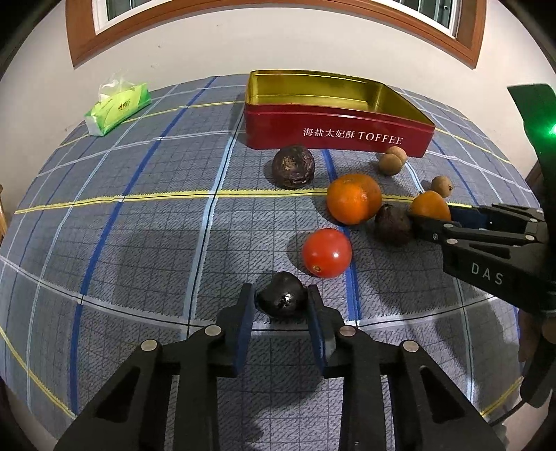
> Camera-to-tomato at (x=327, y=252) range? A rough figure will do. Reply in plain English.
Measured from the camera, the tomato at (x=327, y=252) is 12 cm away.
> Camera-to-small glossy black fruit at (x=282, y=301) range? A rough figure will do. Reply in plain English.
Measured from the camera, the small glossy black fruit at (x=282, y=301) is 11 cm away.
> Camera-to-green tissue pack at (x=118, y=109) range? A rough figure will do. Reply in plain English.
Measured from the camera, the green tissue pack at (x=118, y=109) is 27 cm away.
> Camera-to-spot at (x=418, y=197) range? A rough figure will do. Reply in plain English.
Measured from the camera, the spot at (x=418, y=197) is 15 cm away.
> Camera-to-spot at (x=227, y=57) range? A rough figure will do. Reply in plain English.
Measured from the camera, the spot at (x=227, y=57) is 47 cm away.
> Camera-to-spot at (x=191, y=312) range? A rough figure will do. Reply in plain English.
Measured from the camera, the spot at (x=191, y=312) is 12 cm away.
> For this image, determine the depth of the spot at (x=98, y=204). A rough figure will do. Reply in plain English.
The spot at (x=98, y=204) sits 17 cm from the camera.
